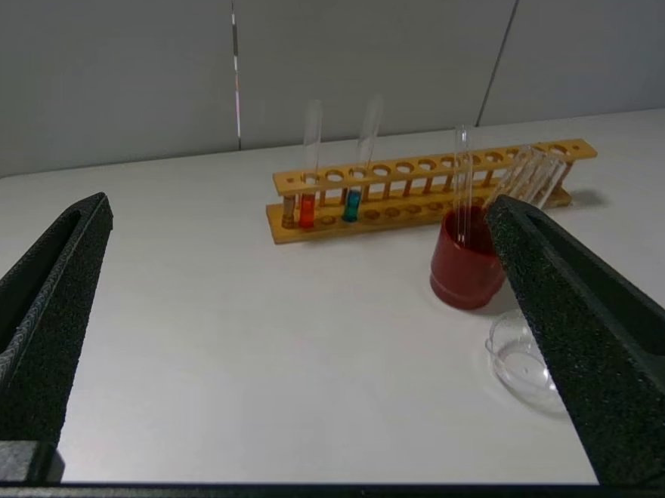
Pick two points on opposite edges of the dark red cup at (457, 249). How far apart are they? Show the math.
Real span ≈ 10.6 cm
Opposite edges: (446, 214), (476, 308)
Span in the image = √((476 - 446)² + (308 - 214)²) = 99 px
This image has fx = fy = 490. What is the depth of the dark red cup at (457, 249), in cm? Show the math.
Distance from the camera = focal length × real span / span in the image = 490 × 10.6 / 99 = 52.5 cm
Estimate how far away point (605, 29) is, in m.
0.72
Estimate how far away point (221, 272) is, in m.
0.57
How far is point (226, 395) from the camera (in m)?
0.46
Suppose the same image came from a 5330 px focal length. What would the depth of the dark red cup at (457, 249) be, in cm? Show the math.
Distance from the camera = focal length × real span / span in the image = 5330 × 10.6 / 99 = 570.7 cm
